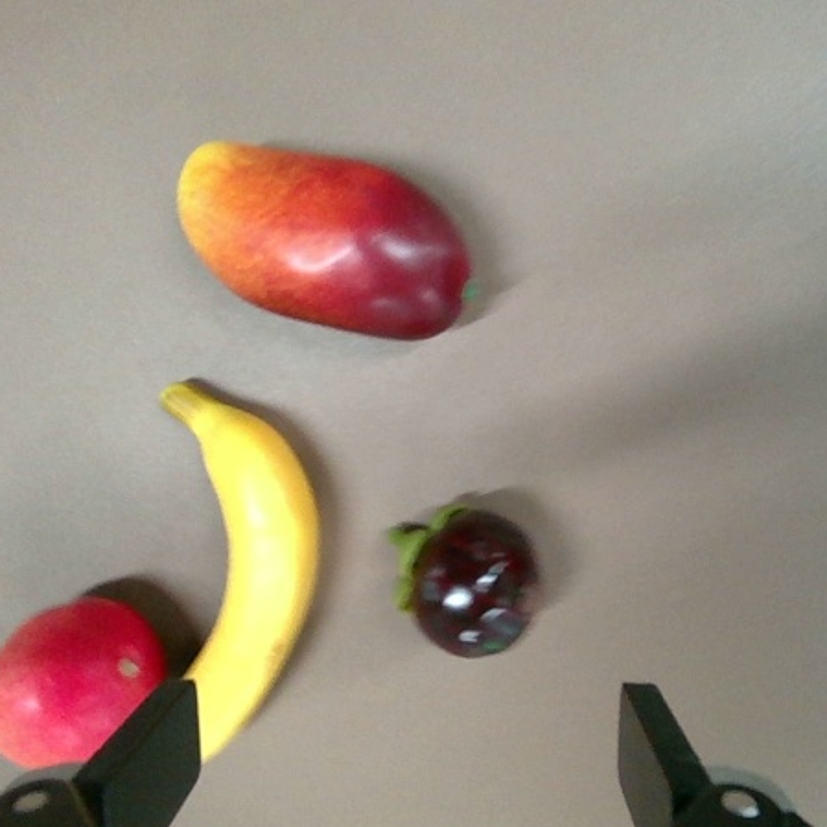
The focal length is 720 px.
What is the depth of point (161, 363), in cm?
33.3
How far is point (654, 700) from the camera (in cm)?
13.9
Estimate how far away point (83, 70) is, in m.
0.306
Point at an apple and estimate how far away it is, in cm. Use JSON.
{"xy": [81, 663], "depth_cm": 31.2}
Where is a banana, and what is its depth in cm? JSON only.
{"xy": [256, 474], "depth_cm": 30.9}
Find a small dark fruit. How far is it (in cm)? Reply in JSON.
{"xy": [466, 566], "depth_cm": 28.7}
